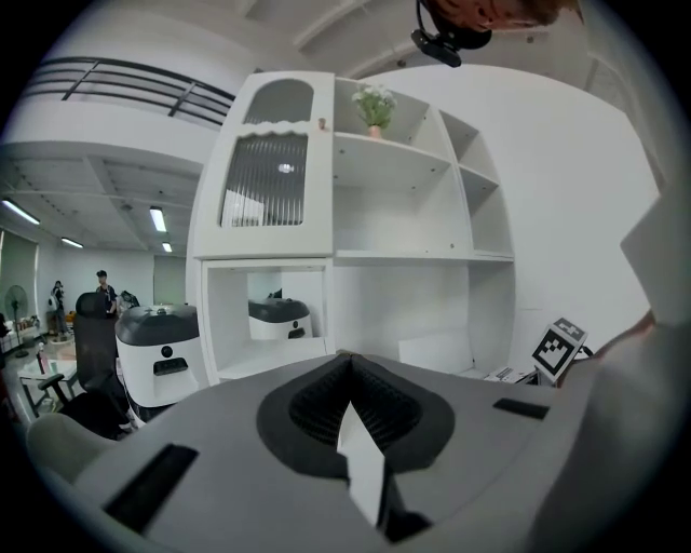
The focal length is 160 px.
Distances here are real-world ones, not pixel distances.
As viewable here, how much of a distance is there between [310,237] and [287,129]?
29.0 cm

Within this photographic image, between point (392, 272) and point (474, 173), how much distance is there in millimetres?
694

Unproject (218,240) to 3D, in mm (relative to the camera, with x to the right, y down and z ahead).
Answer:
(-257, -69, 273)

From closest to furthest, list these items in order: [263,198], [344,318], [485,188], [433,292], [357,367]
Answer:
[357,367] → [263,198] → [485,188] → [433,292] → [344,318]

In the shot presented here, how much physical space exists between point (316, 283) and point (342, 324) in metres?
0.440

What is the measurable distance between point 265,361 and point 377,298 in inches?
32.69

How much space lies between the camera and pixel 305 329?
3.934ft

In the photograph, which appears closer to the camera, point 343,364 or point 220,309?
point 343,364

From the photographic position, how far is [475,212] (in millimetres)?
618

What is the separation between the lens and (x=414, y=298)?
3.023ft

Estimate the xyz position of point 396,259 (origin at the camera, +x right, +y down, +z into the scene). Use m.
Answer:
(0.124, -0.038, 0.399)

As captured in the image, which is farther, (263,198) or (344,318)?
(344,318)

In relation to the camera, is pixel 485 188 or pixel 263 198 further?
pixel 485 188

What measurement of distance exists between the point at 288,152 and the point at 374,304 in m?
0.965

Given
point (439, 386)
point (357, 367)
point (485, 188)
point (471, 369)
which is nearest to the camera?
point (439, 386)

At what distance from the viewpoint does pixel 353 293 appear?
3.916ft

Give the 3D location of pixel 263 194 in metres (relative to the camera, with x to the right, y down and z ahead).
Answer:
(-0.173, -0.166, 0.298)

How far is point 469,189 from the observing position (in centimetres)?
55.0

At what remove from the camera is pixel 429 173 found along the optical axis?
1.598 feet

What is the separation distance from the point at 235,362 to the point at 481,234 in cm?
100.5

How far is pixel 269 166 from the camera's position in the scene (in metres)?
0.300

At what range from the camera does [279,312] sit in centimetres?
103.4

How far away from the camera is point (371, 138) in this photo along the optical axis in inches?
14.32
